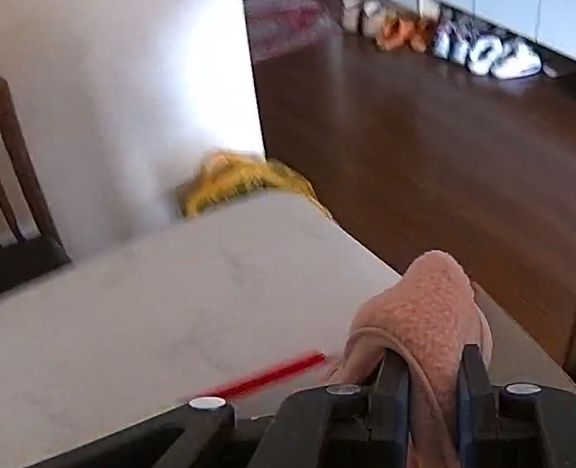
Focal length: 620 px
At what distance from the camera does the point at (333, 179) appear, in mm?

1904 mm.

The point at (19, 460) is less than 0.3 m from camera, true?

No.

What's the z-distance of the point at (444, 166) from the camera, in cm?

188.6 cm.

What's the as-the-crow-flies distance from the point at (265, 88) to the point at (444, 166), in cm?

84.9 cm.

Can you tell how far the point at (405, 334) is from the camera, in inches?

4.7 in.

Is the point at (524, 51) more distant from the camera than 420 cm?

No.

